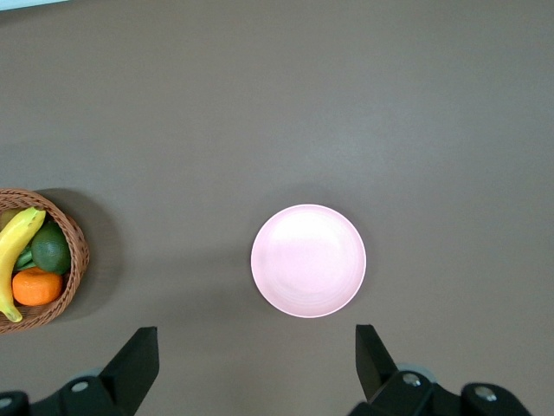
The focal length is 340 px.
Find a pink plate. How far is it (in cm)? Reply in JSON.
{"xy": [308, 251], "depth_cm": 58.4}
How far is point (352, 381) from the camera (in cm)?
59.4
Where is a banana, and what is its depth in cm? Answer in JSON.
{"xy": [23, 225], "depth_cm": 53.3}
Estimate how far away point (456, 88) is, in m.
0.56
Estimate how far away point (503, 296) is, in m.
0.57
